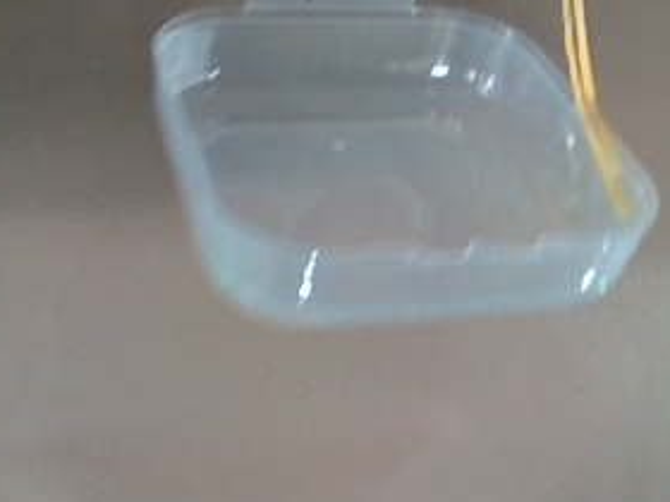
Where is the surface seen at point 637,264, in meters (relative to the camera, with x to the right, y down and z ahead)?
(0.138, 0.007, 0.441)

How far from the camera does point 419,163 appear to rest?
12.15 inches

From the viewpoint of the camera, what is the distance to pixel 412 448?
1.633 ft

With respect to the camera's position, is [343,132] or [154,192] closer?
[343,132]

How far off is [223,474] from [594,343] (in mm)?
198

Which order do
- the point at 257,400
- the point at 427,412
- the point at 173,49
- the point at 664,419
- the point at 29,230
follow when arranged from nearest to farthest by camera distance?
1. the point at 173,49
2. the point at 29,230
3. the point at 257,400
4. the point at 427,412
5. the point at 664,419

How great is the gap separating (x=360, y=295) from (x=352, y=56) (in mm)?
103

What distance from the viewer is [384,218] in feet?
0.967

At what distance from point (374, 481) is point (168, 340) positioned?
18.1 centimetres

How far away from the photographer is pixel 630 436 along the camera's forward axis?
0.557 meters

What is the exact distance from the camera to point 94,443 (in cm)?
41.7

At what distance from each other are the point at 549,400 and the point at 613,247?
26.3 cm

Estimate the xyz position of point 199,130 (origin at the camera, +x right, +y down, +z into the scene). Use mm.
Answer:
(-41, -36, 282)

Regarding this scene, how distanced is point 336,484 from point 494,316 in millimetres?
137

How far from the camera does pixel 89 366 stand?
0.382 m

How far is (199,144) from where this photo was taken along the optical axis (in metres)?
0.273

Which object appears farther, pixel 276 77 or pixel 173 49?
pixel 276 77

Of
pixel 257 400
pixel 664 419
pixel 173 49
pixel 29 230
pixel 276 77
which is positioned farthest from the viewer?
pixel 664 419

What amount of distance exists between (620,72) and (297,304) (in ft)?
0.618

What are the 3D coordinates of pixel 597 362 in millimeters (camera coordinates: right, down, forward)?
(134, 58, 489)

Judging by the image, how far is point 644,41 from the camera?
1.144 ft

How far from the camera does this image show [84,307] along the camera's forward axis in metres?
0.357

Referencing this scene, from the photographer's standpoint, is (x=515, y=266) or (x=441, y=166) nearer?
(x=515, y=266)
